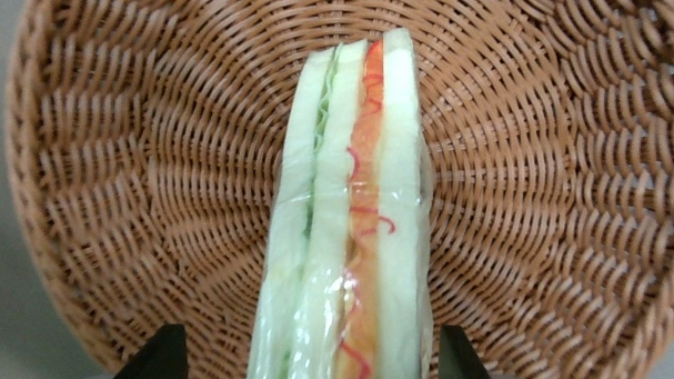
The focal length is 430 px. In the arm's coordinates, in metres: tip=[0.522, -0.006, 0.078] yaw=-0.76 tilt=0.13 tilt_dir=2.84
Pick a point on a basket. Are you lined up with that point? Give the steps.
Basket: pixel (544, 142)
Where the gripper would land: (316, 331)
Offset right in the picture: about 0.096 m
Offset up in the picture: about 0.065 m
Picture right, in the arm's axes = (cos(yaw), sin(yaw)) = (cos(-0.76), sin(-0.76)) = (0.725, -0.689)
Picture up, in the arm's axes = (-sin(yaw), cos(yaw)) = (0.689, 0.725)
Move = offset right * picture right + offset up * picture up = 0.096 * (0.725, -0.689) + 0.065 * (0.689, 0.725) = (0.114, -0.019) m
Goal = tip + move = (0.522, -0.006) + (0.114, -0.019) = (0.636, -0.025) m
Length of the move = sqrt(0.114^2 + (-0.019)^2) = 0.116 m
Lined up (within 0.02 m)? 0.116 >= 0.02, so no
